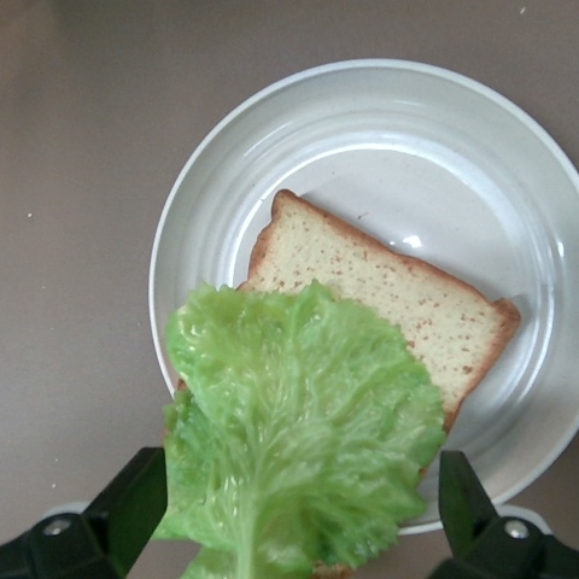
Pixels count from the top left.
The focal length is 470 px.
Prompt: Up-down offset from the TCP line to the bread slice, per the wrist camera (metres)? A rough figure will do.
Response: 0.05 metres up

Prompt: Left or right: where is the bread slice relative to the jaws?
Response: right

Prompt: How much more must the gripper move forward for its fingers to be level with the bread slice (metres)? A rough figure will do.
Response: approximately 0.03 metres

